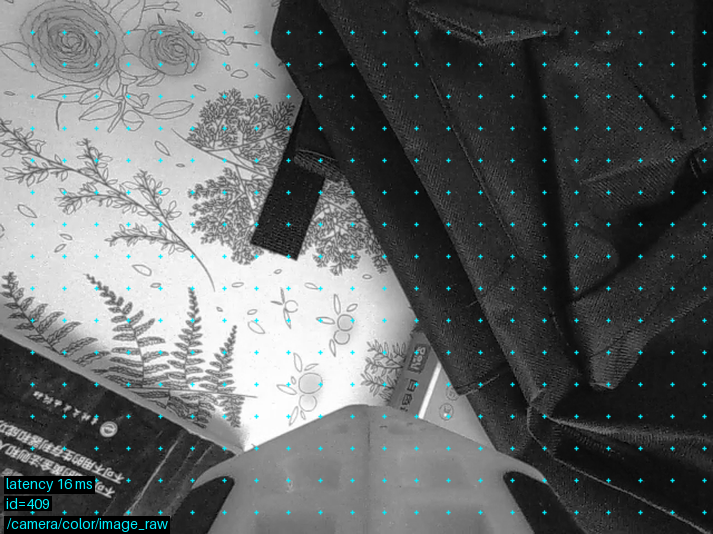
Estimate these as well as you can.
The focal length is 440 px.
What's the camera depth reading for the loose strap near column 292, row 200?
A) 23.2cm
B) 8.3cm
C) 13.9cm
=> A
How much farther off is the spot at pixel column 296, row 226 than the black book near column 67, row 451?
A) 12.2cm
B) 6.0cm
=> B
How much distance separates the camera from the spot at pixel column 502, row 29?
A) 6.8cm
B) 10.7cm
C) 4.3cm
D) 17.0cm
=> D
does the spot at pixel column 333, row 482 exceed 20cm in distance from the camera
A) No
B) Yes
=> A
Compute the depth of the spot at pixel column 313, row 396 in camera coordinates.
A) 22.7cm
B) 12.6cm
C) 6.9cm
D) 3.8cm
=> A
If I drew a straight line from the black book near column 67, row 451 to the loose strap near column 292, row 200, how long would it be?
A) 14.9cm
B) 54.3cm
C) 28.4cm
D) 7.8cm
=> A
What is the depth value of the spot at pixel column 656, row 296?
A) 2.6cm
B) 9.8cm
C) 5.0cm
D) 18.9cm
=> D
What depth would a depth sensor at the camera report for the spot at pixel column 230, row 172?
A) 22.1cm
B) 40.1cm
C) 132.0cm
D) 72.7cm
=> A
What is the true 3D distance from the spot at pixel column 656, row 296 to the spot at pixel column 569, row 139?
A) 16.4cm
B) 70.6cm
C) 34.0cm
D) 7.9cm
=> D
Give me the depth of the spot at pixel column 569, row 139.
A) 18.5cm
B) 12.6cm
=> A
